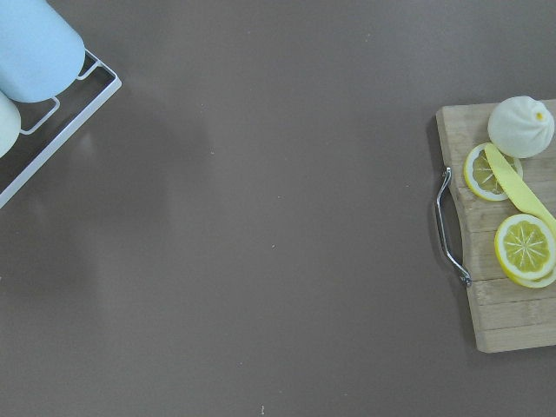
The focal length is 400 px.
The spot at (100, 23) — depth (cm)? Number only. 41.7
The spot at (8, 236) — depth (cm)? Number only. 37.2
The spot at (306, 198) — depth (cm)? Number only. 39.4
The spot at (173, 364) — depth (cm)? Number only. 35.9
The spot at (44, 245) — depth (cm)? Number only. 37.2
